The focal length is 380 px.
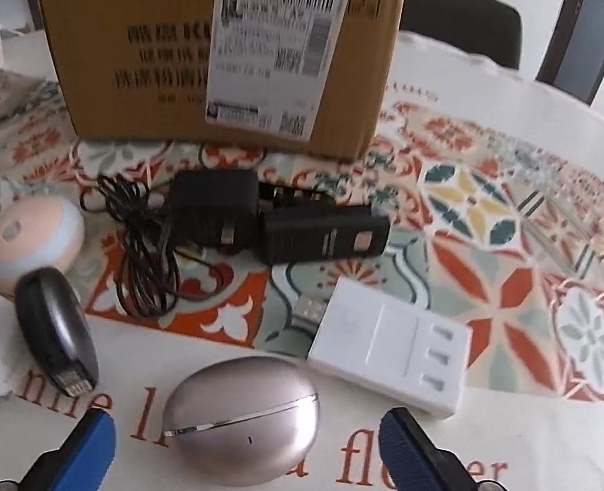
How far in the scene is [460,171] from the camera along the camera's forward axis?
303 millimetres

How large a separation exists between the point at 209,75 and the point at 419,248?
177 millimetres

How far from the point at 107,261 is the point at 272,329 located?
0.11m

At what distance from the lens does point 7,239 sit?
0.17 m

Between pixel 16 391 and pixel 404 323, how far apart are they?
20.0 cm

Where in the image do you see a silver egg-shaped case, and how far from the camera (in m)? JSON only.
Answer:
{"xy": [241, 428], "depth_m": 0.127}

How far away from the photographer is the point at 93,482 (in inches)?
2.97

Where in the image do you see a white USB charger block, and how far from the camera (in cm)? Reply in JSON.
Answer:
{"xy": [393, 348], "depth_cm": 16.9}

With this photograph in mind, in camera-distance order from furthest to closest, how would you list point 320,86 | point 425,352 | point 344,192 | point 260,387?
point 344,192 > point 320,86 > point 425,352 > point 260,387

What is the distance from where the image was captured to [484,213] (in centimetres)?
27.2

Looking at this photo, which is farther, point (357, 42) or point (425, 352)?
point (357, 42)

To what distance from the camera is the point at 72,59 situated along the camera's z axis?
0.22 m

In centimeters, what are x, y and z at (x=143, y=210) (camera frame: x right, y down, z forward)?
(-8.6, -2.1, 19.7)

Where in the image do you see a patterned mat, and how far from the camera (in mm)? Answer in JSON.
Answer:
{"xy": [550, 268], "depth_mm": 246}

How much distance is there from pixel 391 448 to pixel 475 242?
18.7cm

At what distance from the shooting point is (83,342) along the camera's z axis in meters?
0.14

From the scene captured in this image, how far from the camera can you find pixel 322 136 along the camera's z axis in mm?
265

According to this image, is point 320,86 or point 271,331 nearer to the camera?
point 271,331

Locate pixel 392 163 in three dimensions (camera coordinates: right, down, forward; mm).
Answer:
(73, -66, 293)

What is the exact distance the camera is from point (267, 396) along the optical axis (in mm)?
137
